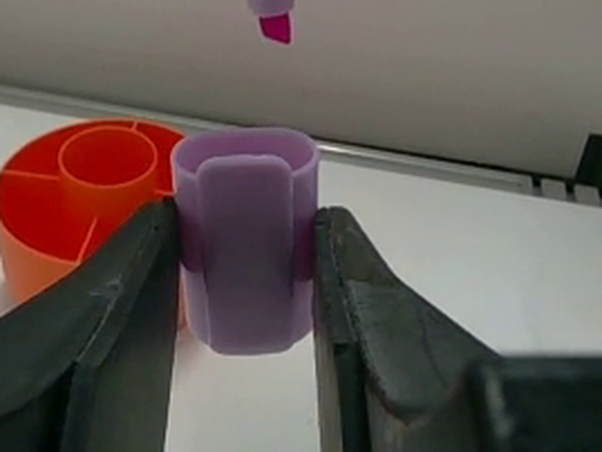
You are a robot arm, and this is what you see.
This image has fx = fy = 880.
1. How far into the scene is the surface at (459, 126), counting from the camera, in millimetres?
about 819 mm
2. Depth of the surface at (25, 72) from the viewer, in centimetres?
about 84.8 cm
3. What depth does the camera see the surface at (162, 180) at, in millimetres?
about 565 mm
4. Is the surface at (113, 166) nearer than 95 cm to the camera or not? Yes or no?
yes
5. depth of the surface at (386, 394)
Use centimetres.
about 7.2 cm
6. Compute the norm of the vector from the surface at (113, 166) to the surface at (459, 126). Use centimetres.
about 37.5 cm
